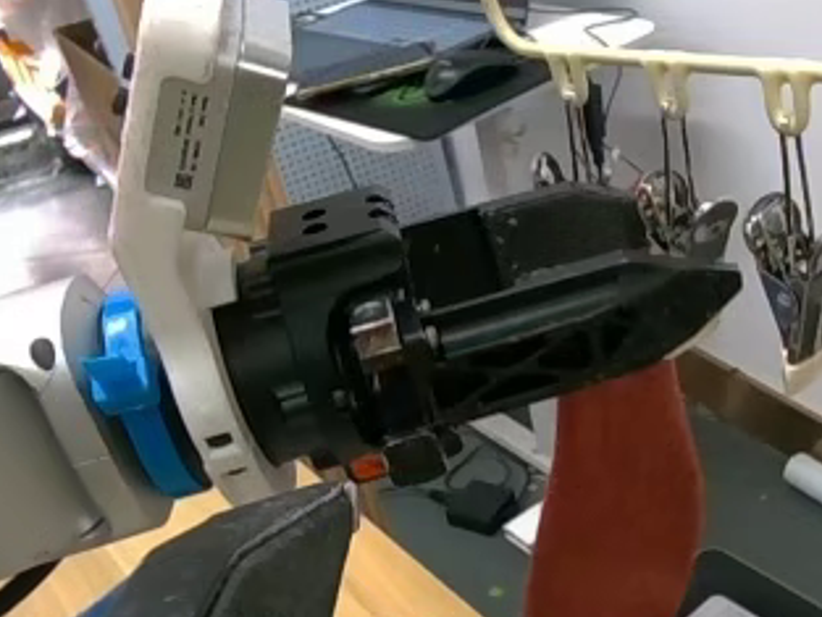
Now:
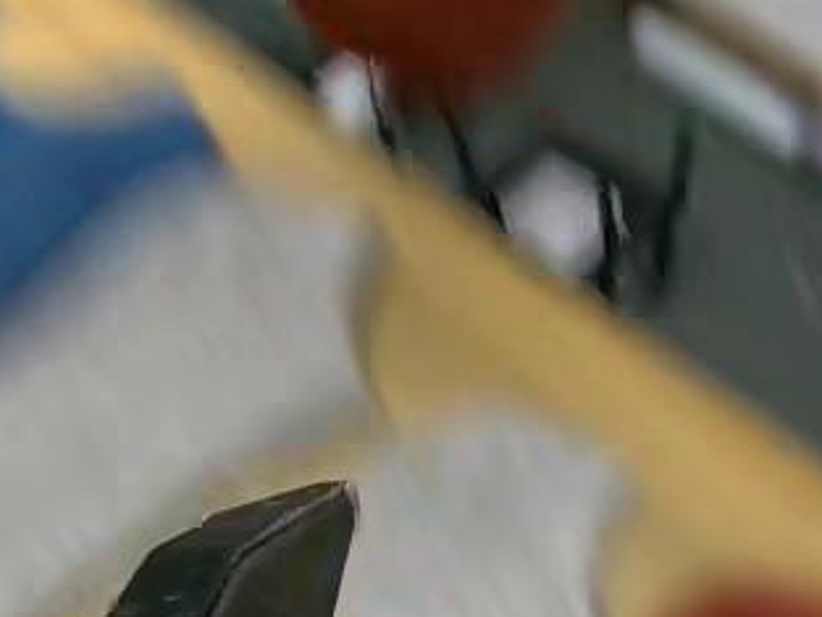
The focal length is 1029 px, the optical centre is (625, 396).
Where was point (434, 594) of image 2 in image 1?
out of view
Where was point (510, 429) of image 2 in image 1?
out of view
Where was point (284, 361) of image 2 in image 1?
out of view
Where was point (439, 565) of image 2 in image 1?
out of view
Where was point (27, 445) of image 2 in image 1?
out of view
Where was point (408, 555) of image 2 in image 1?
out of view
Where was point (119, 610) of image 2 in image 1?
on the gripper
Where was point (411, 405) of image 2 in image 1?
out of view
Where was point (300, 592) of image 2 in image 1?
on the gripper
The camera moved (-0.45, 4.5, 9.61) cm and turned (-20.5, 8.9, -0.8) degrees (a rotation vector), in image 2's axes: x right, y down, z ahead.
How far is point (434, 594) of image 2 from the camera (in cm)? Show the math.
In image 1: out of view, so can't triangulate
Estimated depth ~ 23.6 cm
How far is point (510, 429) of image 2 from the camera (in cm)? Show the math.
In image 1: out of view, so can't triangulate
Estimated depth ~ 25.7 cm
